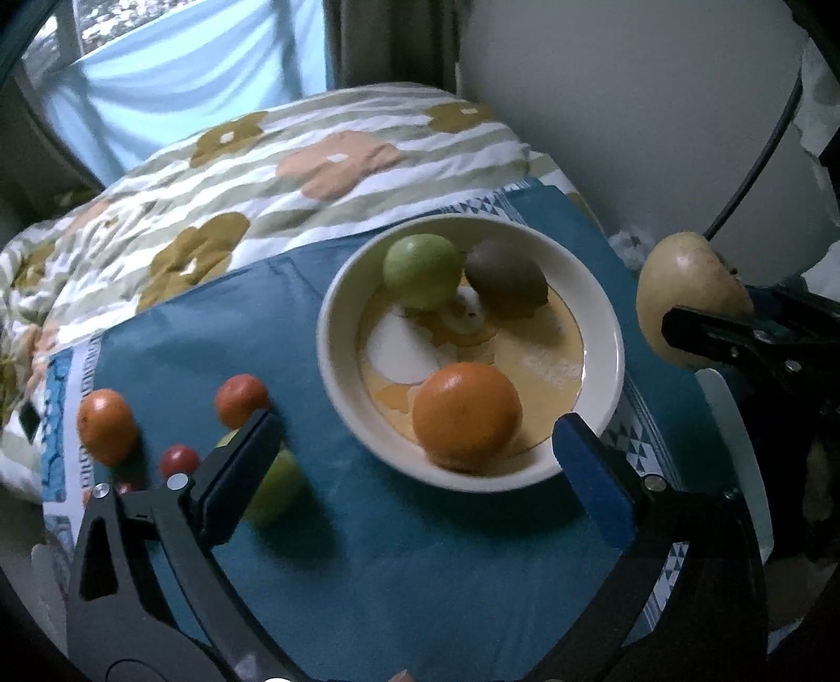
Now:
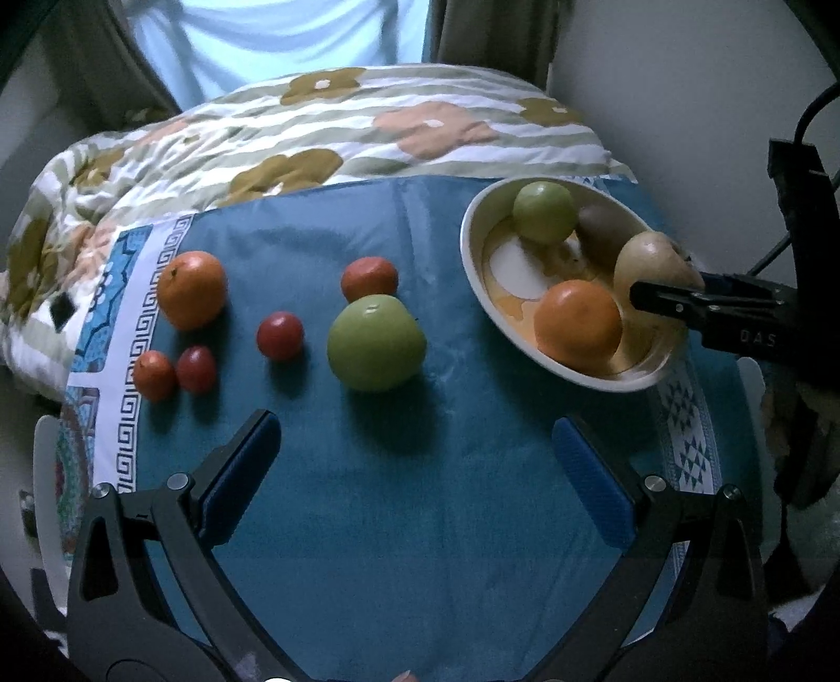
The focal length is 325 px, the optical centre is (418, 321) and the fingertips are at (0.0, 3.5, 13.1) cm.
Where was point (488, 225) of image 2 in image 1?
[359, 302]
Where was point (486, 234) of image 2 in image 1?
[359, 314]
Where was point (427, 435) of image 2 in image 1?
[328, 549]
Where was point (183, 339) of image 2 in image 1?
[114, 471]
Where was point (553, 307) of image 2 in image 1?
[429, 408]
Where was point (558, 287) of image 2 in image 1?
[439, 374]
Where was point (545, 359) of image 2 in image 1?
[426, 468]
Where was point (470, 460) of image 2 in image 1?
[377, 565]
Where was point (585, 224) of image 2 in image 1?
[474, 270]
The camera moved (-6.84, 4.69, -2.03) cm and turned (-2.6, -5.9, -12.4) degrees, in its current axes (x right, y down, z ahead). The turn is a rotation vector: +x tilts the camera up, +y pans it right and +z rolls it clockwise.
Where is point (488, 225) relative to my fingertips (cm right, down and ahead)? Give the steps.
In image 1: (359, 302)
Lens distortion: small
Corrected for the turn = (359, 302) rotated by (2.6, 5.9, 12.4) degrees = (400, 279)
Parallax in x = 400 − 488 = -88 px
Pixels from centre = 400 − 418 = -18 px
Depth = (focal length × move right − pixels from centre × move ahead) ÷ parallax = (325 × (-6.84) − (-18) × (-2.03)) ÷ (-88) = (-2223 − 36.54) ÷ (-88) = -2259.54 ÷ (-88) = 25.7 cm
Right of the camera ≈ 5.8 cm
Down from the camera ≈ -8.0 cm
Offset = (right, down, depth) − fingertips = (5.8, -8.0, 25.7) − (0.0, 3.5, 13.1) = (5.8, -11.5, 12.6) cm
Between the fingers? no
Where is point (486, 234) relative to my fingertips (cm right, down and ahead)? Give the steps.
In image 1: (359, 314)
Lens distortion: small
Corrected for the turn = (359, 314) rotated by (2.6, 5.9, 12.4) degrees = (397, 291)
Parallax in x = 397 − 486 = -89 px
Pixels from centre = 397 − 418 = -21 px
Depth = (focal length × move right − pixels from centre × move ahead) ÷ parallax = (325 × (-6.84) − (-21) × (-2.03)) ÷ (-89) = (-2223 − 42.63) ÷ (-89) = -2265.63 ÷ (-89) = 25.5 cm
Right of the camera ≈ 5.5 cm
Down from the camera ≈ -7.1 cm
Offset = (right, down, depth) − fingertips = (5.5, -7.1, 25.5) − (0.0, 3.5, 13.1) = (5.5, -10.6, 12.4) cm
Between the fingers? no
